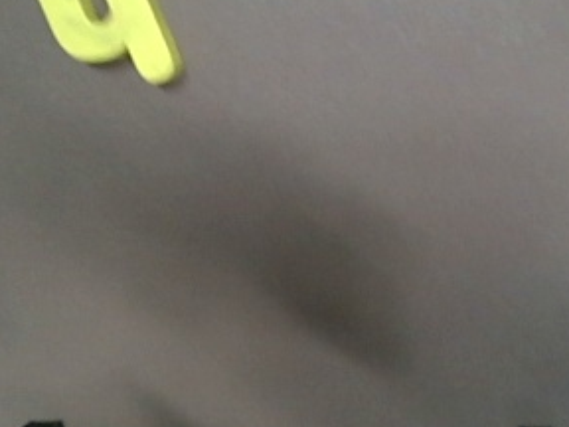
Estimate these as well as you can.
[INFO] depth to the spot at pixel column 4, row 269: 20 centimeters
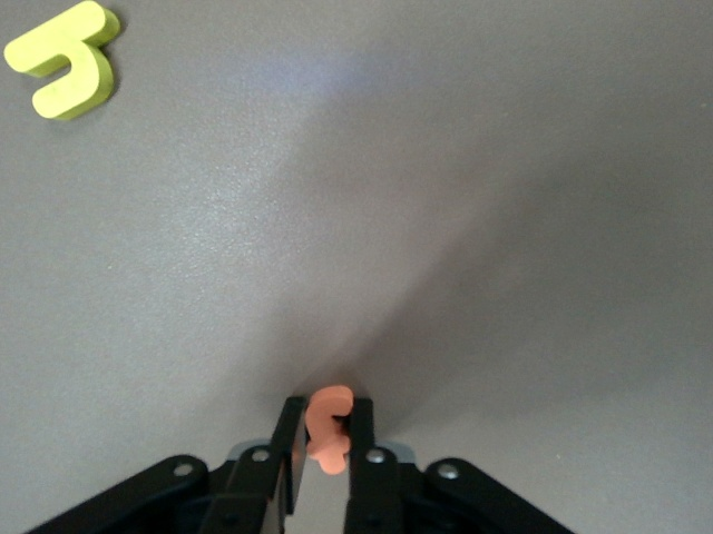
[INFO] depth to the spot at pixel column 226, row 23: 13 centimeters
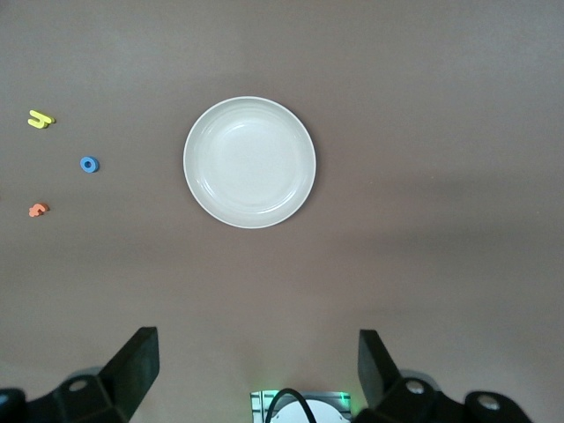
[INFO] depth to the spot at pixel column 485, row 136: 50 centimeters
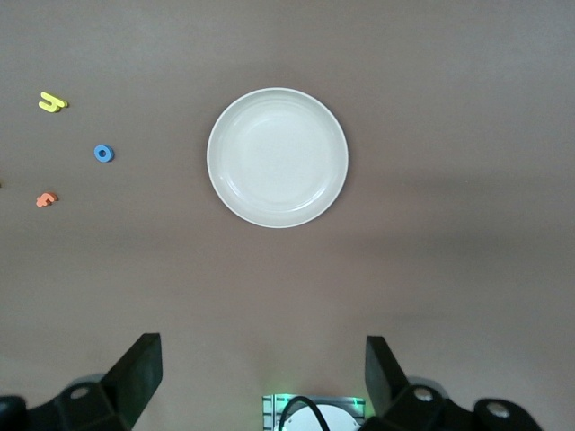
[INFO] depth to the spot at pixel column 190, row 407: 68 centimeters
